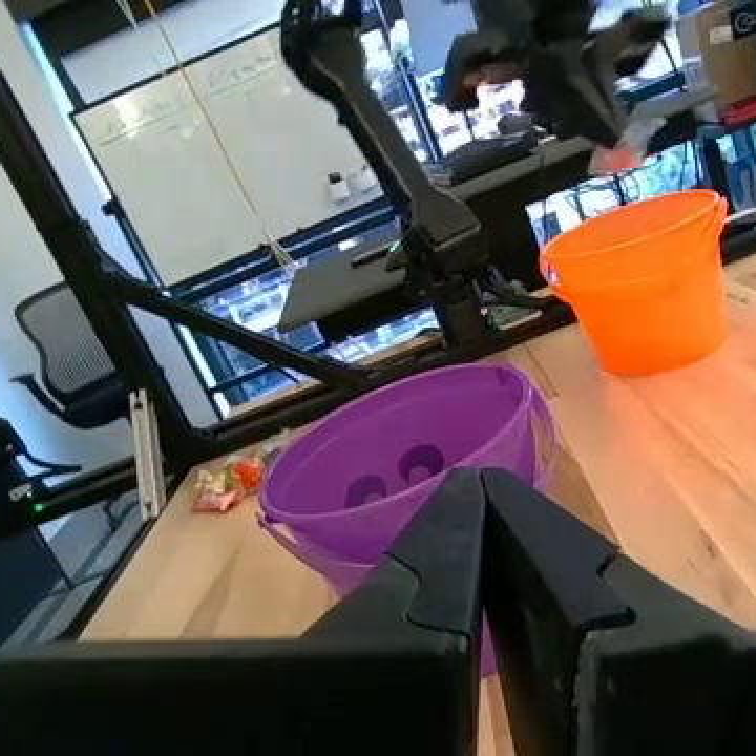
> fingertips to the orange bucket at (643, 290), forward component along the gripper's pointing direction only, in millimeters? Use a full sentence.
The approach depth from the fingertips to the orange bucket at (643, 290) is about 416 mm.
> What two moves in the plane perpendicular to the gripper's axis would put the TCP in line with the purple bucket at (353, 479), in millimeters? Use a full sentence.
In the gripper's own frame, pointing the fingers straight at the purple bucket at (353, 479) calls for a shift of 55 mm to the left and 142 mm down.
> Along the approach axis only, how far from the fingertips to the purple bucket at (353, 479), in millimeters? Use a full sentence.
In the pointing direction, the distance still to close between the jaws and the purple bucket at (353, 479) is 264 mm.
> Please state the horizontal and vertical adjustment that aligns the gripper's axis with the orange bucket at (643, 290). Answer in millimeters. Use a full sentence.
The in-plane displacement from the gripper axis to the orange bucket at (643, 290) amounts to 153 mm to the right and 63 mm down.
